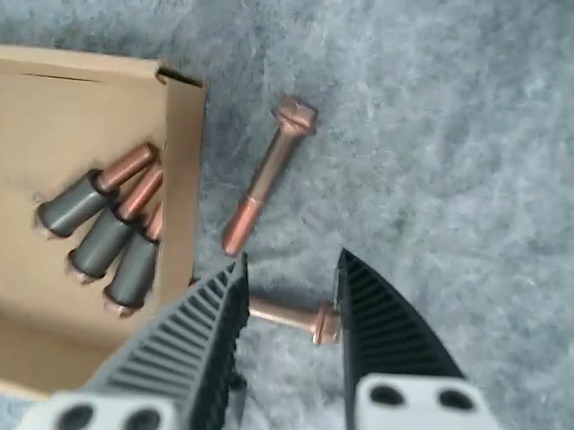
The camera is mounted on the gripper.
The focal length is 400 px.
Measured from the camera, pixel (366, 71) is 16 cm away.
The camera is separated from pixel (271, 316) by 19 cm.
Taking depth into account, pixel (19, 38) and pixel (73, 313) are 15 cm apart.
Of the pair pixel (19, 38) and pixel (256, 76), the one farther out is pixel (19, 38).
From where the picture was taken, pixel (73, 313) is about 23 cm away.
